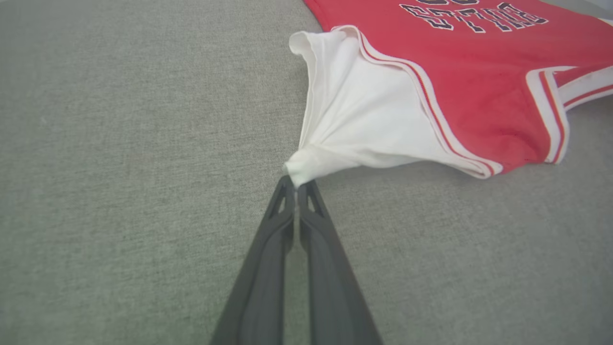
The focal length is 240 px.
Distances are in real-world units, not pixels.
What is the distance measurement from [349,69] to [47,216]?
19.4cm

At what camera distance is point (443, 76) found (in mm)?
176

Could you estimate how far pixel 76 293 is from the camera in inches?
4.07

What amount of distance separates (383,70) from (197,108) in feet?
0.432

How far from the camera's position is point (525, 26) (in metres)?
0.235

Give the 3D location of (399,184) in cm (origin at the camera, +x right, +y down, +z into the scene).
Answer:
(5.8, 1.1, 14.3)

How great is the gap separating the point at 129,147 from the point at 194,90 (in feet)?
0.186

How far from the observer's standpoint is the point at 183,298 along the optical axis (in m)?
0.108

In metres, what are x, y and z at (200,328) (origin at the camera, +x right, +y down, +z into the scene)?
(-0.047, 0.074, 0.104)

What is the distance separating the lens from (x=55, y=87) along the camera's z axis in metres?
0.161

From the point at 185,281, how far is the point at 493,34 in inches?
12.61

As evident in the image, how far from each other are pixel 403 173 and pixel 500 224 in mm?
66

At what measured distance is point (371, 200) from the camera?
13.7cm

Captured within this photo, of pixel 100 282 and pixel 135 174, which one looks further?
pixel 135 174

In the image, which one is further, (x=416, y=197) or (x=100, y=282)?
(x=416, y=197)

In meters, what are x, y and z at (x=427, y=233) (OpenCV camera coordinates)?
(0.070, 0.038, 0.133)

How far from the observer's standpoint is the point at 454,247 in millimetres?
131

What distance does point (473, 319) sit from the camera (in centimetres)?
11.7

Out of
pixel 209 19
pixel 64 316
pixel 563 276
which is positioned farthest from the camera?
pixel 209 19

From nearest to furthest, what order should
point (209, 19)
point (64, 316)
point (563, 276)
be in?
point (64, 316), point (563, 276), point (209, 19)

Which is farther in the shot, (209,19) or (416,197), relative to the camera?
(209,19)

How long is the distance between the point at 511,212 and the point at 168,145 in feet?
0.712

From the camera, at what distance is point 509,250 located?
13.4cm
